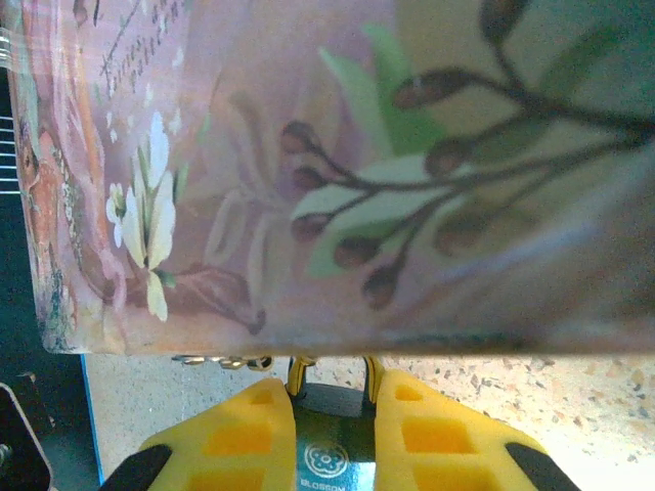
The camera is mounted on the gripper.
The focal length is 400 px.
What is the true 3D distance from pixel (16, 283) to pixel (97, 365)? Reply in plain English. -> The direct distance between pixel (16, 283) and pixel (97, 365) works out to 199 millimeters.
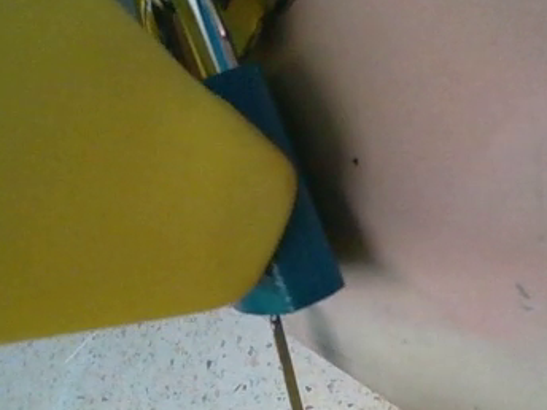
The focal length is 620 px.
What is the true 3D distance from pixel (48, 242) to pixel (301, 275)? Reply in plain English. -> The direct distance between pixel (48, 242) and pixel (301, 275) works out to 25 millimeters.
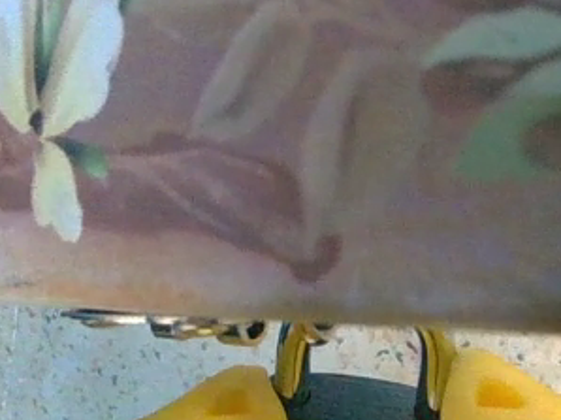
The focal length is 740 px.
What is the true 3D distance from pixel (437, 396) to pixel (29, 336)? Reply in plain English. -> The direct distance between pixel (437, 396) and pixel (29, 336) works out to 205 millimeters.
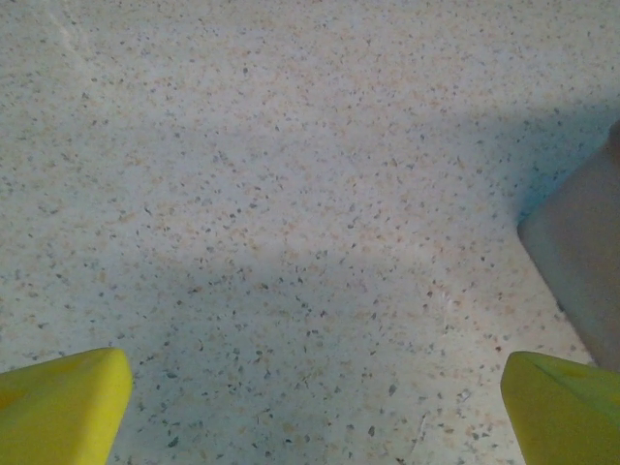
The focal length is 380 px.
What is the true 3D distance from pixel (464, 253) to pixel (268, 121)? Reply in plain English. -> The direct distance between pixel (464, 253) and pixel (268, 121) works out to 139 millimeters.
